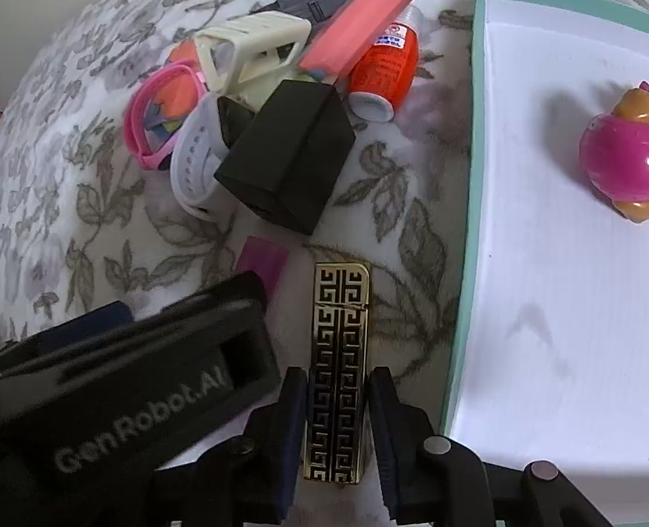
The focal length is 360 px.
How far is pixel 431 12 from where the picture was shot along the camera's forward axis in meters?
0.161

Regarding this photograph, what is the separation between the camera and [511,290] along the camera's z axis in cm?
11.7

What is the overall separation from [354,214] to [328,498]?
118mm

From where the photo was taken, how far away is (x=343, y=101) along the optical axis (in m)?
0.161

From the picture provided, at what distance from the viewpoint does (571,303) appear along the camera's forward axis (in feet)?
0.352

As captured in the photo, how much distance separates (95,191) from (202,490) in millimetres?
236

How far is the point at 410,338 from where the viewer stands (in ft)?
0.419

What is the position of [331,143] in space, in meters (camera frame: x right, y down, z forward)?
(0.002, -0.048, 0.137)

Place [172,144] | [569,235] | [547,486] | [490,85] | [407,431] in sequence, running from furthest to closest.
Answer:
[172,144], [490,85], [569,235], [407,431], [547,486]

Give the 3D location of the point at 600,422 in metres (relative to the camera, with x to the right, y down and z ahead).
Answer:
(0.102, 0.057, 0.092)

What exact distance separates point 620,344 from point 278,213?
142 mm

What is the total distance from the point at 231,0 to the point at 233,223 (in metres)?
0.210

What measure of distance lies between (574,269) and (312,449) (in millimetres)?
118

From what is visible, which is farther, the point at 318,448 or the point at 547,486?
the point at 318,448

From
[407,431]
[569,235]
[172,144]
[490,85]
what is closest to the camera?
[407,431]

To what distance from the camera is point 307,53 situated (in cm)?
14.2

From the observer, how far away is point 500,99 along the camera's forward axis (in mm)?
134

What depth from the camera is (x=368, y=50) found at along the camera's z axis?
14.5 centimetres

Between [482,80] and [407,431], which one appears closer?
[407,431]

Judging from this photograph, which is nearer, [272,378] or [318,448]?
[272,378]

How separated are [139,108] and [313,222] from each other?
13.5cm

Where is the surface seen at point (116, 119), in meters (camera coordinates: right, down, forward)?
(-0.168, -0.118, 0.236)

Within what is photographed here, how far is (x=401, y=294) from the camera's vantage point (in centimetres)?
13.3
